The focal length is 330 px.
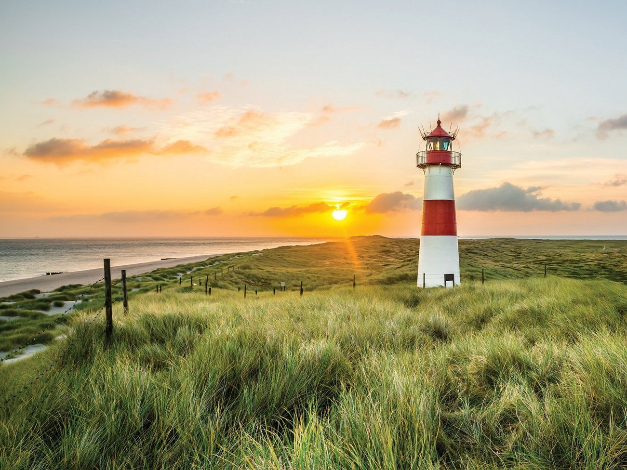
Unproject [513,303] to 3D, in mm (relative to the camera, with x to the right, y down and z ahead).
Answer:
(5308, 1830, 8615)

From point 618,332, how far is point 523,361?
7.60 ft

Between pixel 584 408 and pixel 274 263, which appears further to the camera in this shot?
pixel 274 263

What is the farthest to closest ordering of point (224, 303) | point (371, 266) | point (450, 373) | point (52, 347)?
point (371, 266)
point (224, 303)
point (52, 347)
point (450, 373)

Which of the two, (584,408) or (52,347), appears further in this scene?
(52,347)

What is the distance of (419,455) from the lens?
216 centimetres

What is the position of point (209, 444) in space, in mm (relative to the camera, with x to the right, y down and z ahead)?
(-796, 1619, 2553)

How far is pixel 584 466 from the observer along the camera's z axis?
6.79 feet

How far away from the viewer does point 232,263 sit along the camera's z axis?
150ft

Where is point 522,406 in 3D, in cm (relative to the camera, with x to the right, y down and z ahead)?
(178, 147, 277)

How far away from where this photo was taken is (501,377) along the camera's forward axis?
146 inches

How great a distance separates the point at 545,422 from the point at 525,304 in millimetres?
6304

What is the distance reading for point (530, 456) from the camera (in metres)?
2.21

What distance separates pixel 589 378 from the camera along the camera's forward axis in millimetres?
2977

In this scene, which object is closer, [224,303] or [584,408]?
[584,408]

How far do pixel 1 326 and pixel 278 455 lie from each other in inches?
600

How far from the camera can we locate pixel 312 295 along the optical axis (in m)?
12.6

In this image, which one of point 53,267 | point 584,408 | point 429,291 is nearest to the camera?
point 584,408

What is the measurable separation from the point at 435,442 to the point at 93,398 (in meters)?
2.90

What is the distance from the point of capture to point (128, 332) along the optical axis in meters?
5.54

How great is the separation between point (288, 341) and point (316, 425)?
1996mm

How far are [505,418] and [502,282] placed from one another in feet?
48.6

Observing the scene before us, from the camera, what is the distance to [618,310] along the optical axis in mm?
6749
